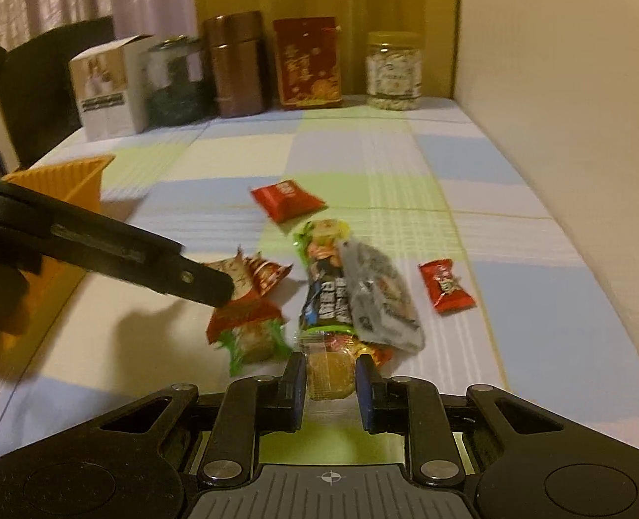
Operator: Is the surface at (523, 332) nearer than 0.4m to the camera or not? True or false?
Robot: true
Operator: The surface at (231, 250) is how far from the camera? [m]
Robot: 0.315
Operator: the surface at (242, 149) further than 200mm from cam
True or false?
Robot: true
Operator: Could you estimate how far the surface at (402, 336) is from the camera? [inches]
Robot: 8.3
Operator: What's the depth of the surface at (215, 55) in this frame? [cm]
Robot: 56.5
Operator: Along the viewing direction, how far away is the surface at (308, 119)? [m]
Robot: 0.583
